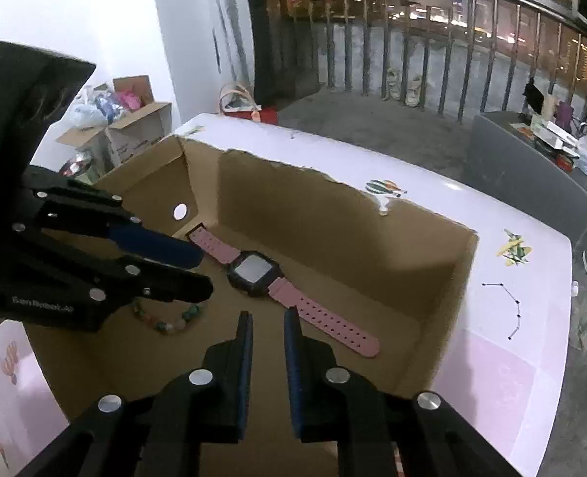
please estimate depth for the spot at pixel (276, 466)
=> Approximately 16.8 cm.
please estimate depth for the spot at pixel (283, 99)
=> Approximately 194.1 cm.
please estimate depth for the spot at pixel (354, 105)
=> Approximately 190.9 cm.
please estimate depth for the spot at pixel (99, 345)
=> Approximately 23.3 cm.
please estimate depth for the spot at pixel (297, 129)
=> Approximately 166.5 cm.
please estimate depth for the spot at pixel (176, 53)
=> Approximately 100.8 cm.
